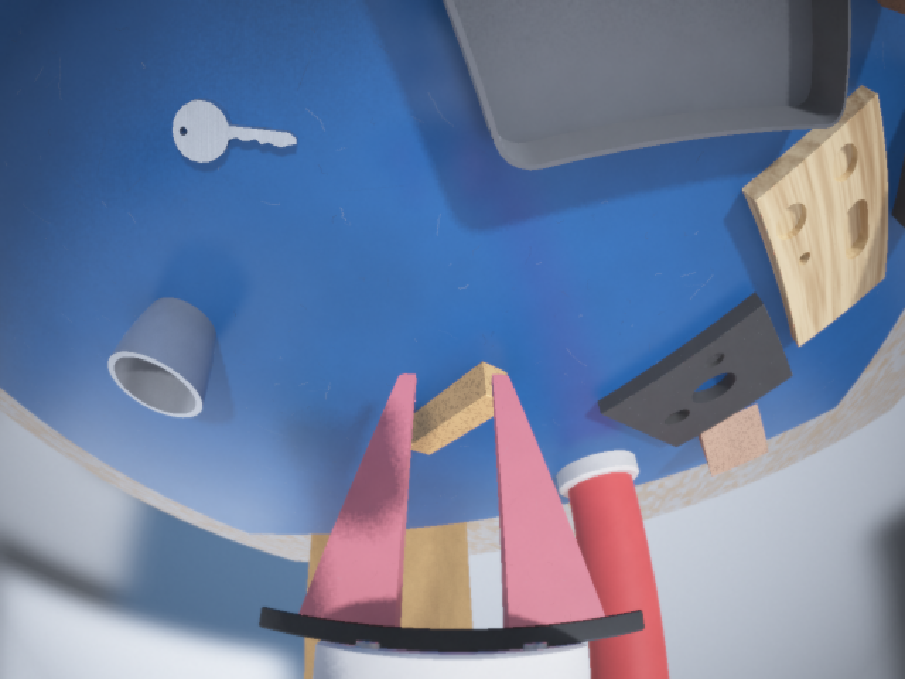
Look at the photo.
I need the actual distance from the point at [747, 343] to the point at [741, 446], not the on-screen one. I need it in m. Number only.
0.180
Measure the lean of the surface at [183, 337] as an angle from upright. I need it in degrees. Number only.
8
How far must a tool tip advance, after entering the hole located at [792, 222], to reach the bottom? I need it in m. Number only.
0.005
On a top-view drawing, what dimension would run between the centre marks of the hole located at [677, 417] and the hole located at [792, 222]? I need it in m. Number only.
0.194
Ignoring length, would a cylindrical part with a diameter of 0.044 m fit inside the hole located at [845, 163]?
No.
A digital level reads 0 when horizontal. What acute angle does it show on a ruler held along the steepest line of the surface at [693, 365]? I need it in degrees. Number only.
1
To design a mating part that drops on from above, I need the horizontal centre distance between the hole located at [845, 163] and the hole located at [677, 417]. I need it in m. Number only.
0.237
